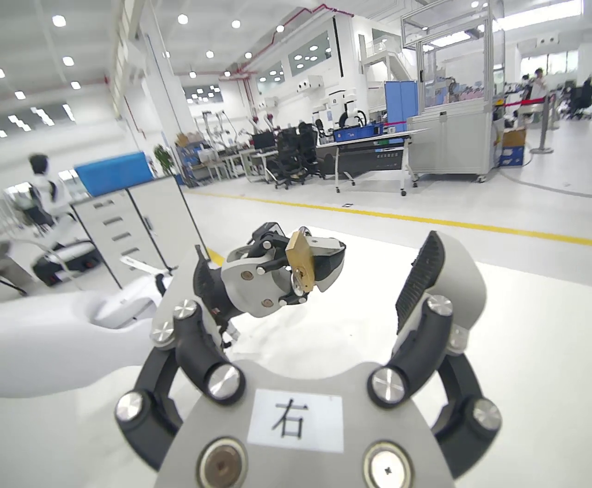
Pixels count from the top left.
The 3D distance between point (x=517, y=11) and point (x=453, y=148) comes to 15.1 feet.
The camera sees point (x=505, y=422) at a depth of 0.6 feet.
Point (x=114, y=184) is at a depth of 5.0 feet.
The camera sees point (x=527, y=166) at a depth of 8.1 feet.
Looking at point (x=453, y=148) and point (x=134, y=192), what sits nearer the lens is point (x=134, y=192).
